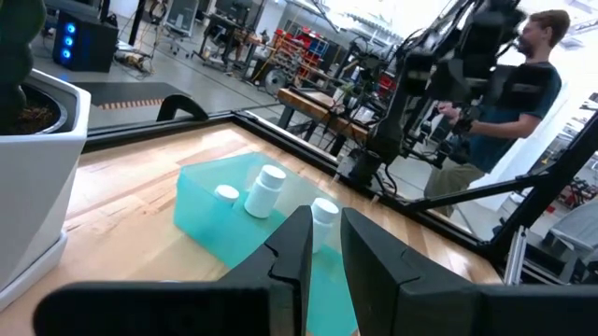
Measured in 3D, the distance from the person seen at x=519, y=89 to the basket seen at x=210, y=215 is 0.44 m.
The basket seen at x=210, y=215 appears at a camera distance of 0.33 m.
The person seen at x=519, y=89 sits 0.42 m from the camera.
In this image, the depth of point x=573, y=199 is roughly 3.69 m.
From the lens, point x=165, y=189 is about 0.41 m away.
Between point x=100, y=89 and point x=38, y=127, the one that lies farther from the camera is point x=100, y=89.
